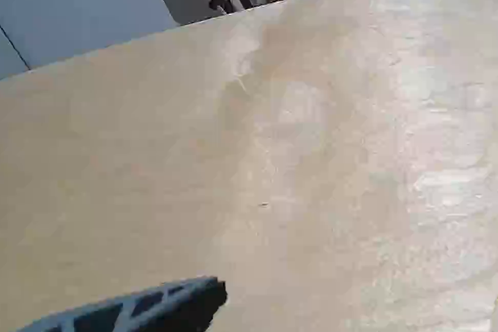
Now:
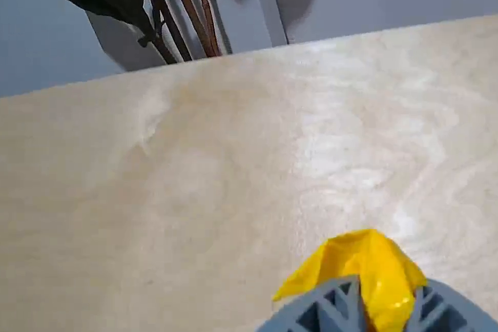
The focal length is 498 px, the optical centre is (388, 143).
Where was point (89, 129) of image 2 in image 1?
[182, 72]
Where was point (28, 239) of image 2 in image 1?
[132, 175]
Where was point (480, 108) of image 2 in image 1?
out of view
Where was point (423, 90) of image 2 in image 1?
out of view
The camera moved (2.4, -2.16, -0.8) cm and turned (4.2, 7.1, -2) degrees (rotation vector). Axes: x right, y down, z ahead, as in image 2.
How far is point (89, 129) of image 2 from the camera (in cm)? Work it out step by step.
Same point in image 1: (182, 72)
Lens distortion: too large to triangulate
Estimated depth ≈ 33.4 cm
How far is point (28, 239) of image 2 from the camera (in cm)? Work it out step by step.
Same point in image 1: (132, 175)
Lens distortion: too large to triangulate
Estimated depth ≈ 25.1 cm
